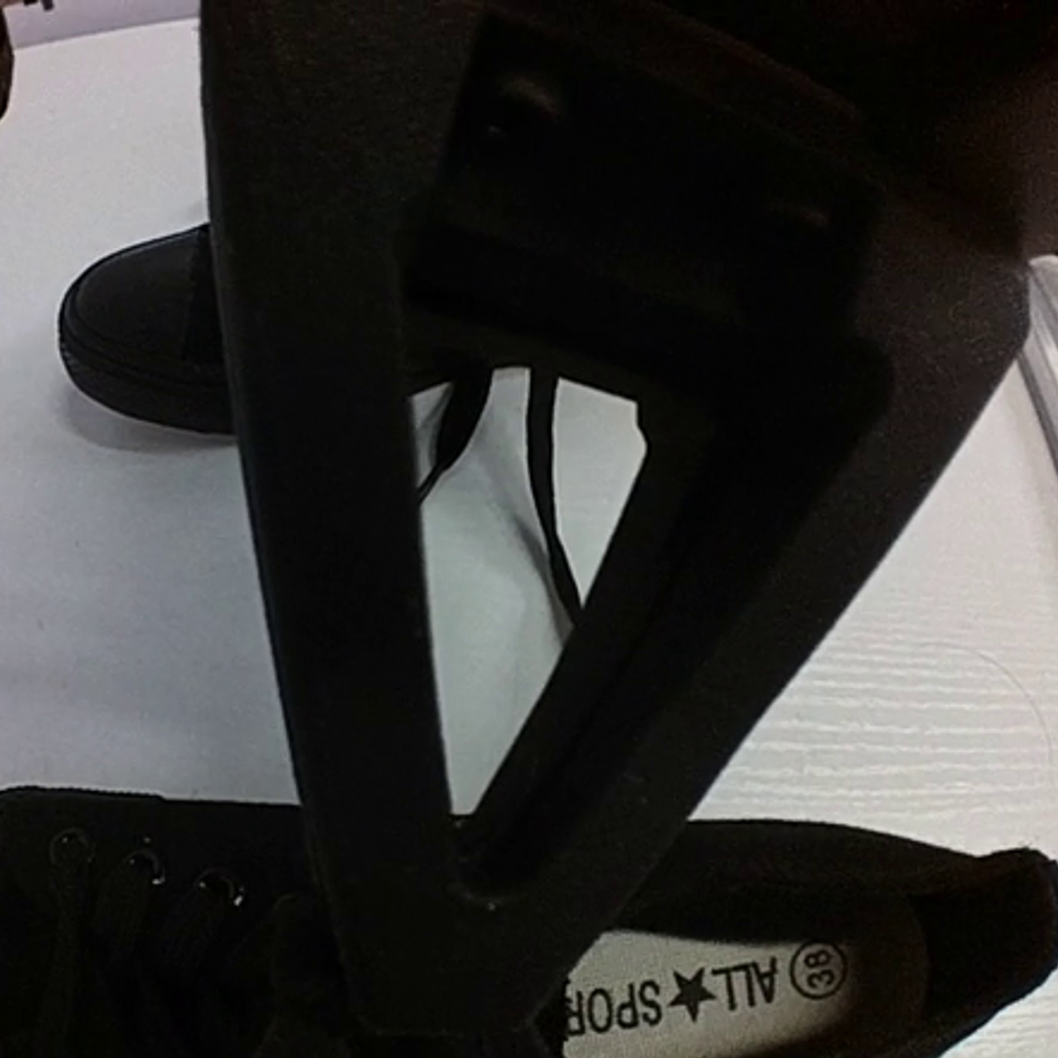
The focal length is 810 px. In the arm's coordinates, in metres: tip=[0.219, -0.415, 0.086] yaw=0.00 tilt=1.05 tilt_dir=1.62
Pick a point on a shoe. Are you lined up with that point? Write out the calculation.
Shoe: at (56, 954)
Where the gripper would land if lowered straight down: (412, 969)
Error right in the image ≈ -0.070 m
Error up in the image ≈ 0.003 m
Image right, in the arm's axes = (cos(yaw), sin(yaw)) = (cos(0.00), sin(0.00)) = (1.000, 0.000)
Image up, in the arm's axes = (-sin(yaw), cos(yaw)) = (0.000, 1.000)
Move = error right × image right + error up × image up = -0.070 × (1.000, 0.000) + 0.003 × (0.000, 1.000) = (-0.070, 0.003) m
Target = tip + move = (0.219, -0.415) + (-0.070, 0.003) = (0.149, -0.412) m
Length of the move = √((-0.070)² + 0.003²) = 0.070 m
Lined up (within 0.02 m)? 0.070 ≥ 0.02, so no
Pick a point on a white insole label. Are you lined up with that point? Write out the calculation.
White insole label: at (660, 1004)
Where the gripper would land if lowered straight down: (412, 969)
Error right in the image ≈ 0.044 m
Error up in the image ≈ -0.003 m
Image right, in the arm's axes = (cos(yaw), sin(yaw)) = (cos(0.00), sin(0.00)) = (1.000, 0.000)
Image up, in the arm's axes = (-sin(yaw), cos(yaw)) = (0.000, 1.000)
Move = error right × image right + error up × image up = 0.044 × (1.000, 0.000) + (-0.003) × (0.000, 1.000) = (0.044, -0.003) m
Target = tip + move = (0.219, -0.415) + (0.044, -0.003) = (0.263, -0.418) m
Length of the move = √(0.044² + (-0.003)²) = 0.044 m
Lined up (within 0.02 m)? 0.044 ≥ 0.02, so no
